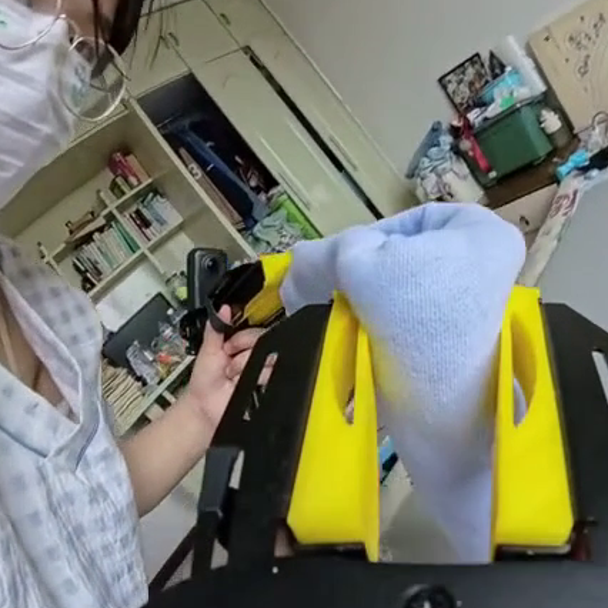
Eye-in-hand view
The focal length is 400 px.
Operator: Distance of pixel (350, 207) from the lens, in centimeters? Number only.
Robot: 329.3
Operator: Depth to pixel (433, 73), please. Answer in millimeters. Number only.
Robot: 2625
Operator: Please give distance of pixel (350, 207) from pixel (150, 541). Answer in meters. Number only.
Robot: 3.099
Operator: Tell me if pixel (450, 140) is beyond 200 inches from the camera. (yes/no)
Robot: no
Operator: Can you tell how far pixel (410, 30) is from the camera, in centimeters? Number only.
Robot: 252.7
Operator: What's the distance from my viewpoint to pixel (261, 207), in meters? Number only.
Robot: 3.170
